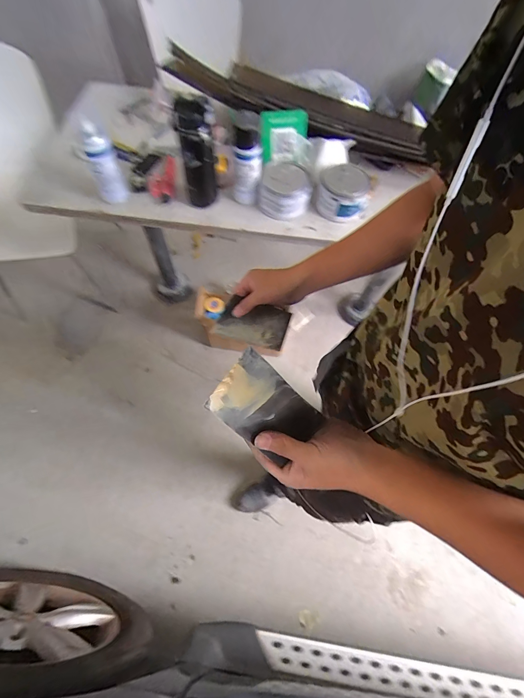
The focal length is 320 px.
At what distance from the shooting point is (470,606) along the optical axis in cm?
111.7

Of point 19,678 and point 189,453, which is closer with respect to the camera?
point 19,678

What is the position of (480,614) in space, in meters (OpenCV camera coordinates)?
(0.741, 0.902, 1.094)

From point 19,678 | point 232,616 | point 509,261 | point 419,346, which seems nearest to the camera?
point 509,261

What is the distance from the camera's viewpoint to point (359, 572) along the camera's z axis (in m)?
1.123

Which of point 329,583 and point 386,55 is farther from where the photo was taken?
point 386,55

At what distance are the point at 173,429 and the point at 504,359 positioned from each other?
117.7cm

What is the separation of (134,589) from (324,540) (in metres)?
0.649

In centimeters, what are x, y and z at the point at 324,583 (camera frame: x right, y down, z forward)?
(21.2, 80.1, 109.8)

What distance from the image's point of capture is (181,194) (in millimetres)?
855

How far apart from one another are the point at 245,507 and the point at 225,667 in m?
0.429

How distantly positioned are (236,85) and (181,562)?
58.16 inches

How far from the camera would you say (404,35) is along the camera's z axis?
4.017 feet

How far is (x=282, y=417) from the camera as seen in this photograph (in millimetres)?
338

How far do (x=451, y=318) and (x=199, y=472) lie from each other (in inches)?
45.24

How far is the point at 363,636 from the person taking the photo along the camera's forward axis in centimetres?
104.3

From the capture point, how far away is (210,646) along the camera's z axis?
78.3cm

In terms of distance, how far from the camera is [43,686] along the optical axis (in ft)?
1.821

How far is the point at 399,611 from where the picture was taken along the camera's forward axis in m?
1.077

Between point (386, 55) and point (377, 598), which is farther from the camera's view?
point (386, 55)

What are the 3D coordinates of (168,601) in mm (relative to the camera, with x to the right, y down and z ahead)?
(-304, 817, 1043)

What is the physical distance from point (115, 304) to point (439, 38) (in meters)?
1.755

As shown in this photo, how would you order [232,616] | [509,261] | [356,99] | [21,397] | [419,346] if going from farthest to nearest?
[21,397] → [232,616] → [356,99] → [419,346] → [509,261]
